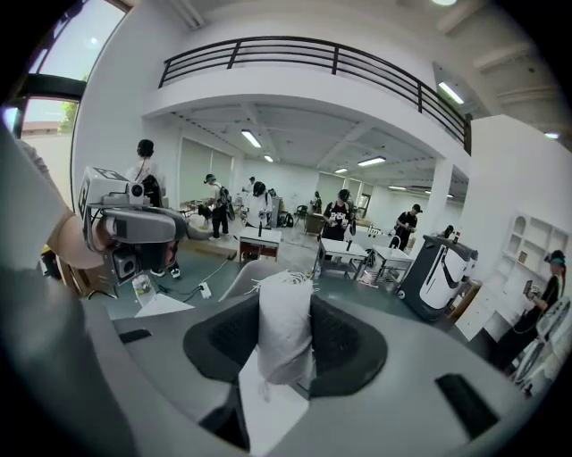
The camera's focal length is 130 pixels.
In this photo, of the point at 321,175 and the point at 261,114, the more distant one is the point at 321,175.
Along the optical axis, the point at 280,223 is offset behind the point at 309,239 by 0.79 m.
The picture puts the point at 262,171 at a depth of 5.67 m.
